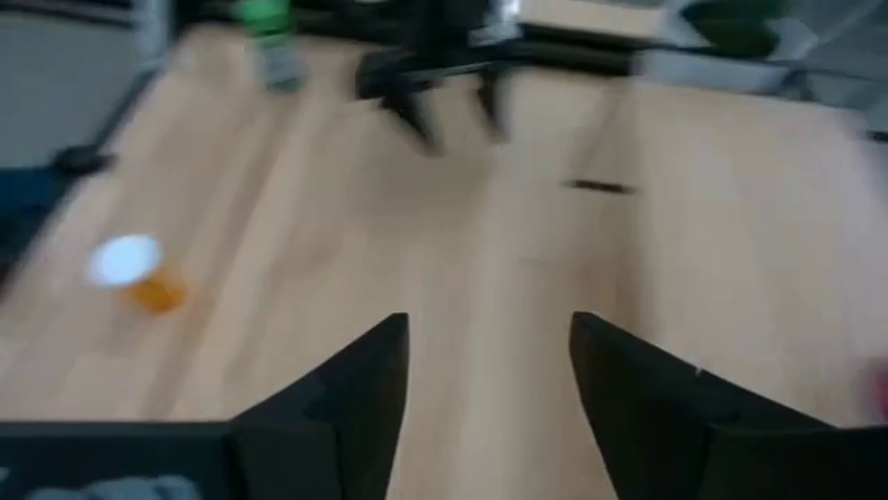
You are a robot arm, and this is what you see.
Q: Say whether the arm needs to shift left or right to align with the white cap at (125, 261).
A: left
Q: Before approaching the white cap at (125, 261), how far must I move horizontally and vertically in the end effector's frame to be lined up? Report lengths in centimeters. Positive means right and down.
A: [-26.4, 7.4]
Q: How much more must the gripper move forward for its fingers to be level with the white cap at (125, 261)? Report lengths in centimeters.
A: 23.0
